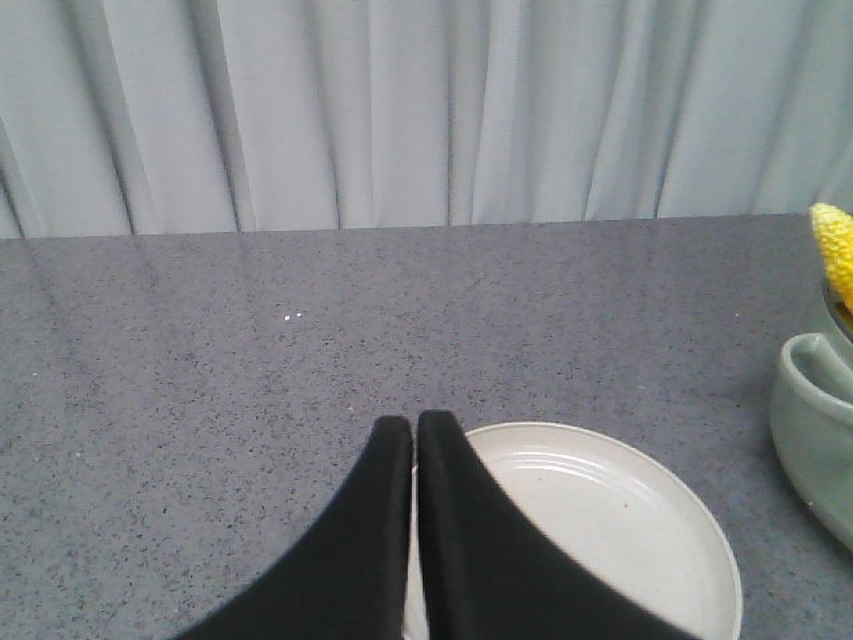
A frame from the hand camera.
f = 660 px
Which side of the corn do I put my fingers on to slide it farther from the gripper, right or left, in the camera view?
Options: right | left
-> left
Which side of the image has the white plate near (649,539) in it, right or left?
Options: left | right
-> right
